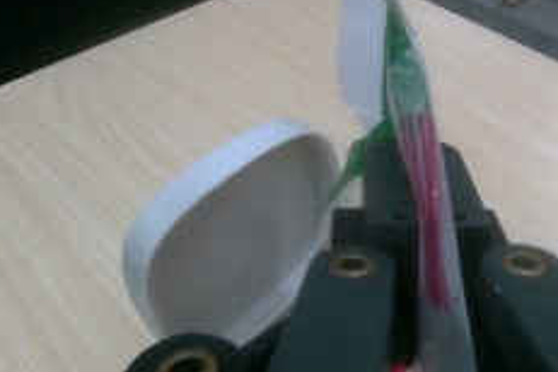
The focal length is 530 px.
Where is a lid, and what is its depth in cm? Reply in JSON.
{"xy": [228, 233], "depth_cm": 15.1}
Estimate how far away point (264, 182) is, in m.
0.15
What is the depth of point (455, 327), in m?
0.07
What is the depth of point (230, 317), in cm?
18.0
